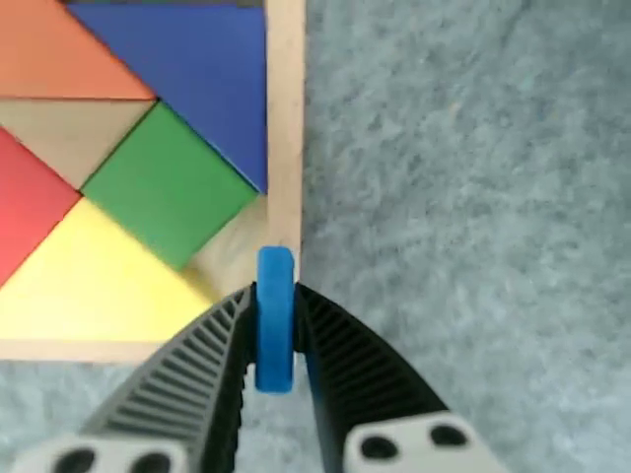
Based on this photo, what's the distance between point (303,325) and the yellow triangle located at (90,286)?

The actual distance between point (303,325) and the yellow triangle located at (90,286) is close to 7.2 centimetres.

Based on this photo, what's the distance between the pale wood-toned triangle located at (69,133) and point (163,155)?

The actual distance between the pale wood-toned triangle located at (69,133) and point (163,155) is close to 2.5 centimetres.

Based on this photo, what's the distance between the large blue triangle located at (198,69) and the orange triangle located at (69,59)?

The actual distance between the large blue triangle located at (198,69) and the orange triangle located at (69,59) is close to 3.1 centimetres.

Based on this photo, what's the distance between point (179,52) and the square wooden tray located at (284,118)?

The actual distance between point (179,52) and the square wooden tray located at (284,118) is close to 3.0 centimetres.

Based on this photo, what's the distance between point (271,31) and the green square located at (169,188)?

The actual distance between point (271,31) and the green square located at (169,188) is close to 4.9 centimetres.

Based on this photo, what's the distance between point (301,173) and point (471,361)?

The actual distance between point (301,173) and point (471,361) is close to 9.2 centimetres.

